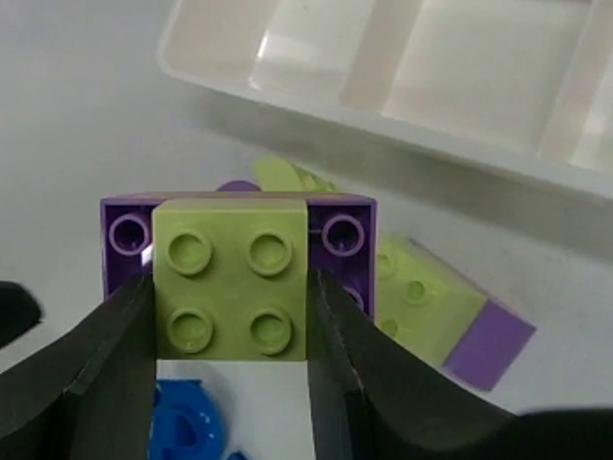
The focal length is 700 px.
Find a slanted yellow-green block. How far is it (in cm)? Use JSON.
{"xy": [229, 253], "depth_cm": 13.7}
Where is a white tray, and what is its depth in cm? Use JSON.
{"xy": [608, 43], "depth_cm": 26.2}
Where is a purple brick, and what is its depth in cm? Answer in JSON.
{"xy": [494, 339], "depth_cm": 26.3}
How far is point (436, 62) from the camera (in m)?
0.308
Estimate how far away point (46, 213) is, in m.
0.447
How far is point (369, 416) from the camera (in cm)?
7.4
